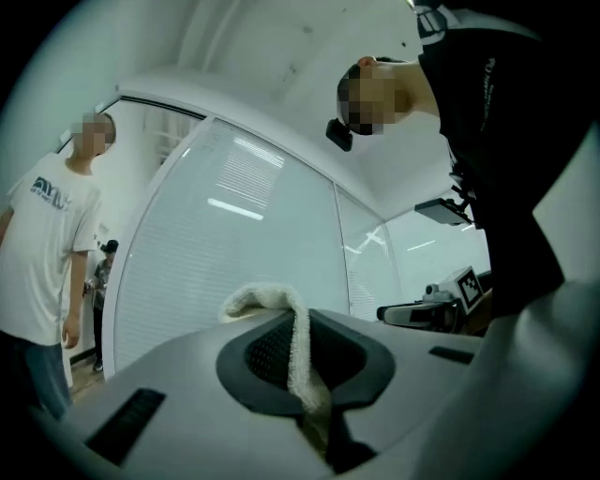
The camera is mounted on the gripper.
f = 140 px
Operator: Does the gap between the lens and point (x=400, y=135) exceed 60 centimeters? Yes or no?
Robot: yes
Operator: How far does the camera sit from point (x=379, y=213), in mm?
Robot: 1821 millimeters
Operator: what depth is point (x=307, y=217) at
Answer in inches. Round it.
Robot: 39 inches
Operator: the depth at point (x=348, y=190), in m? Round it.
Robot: 1.47 meters
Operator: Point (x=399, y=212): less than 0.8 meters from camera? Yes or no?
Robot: no
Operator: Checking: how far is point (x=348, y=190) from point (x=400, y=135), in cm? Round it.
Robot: 117 centimeters
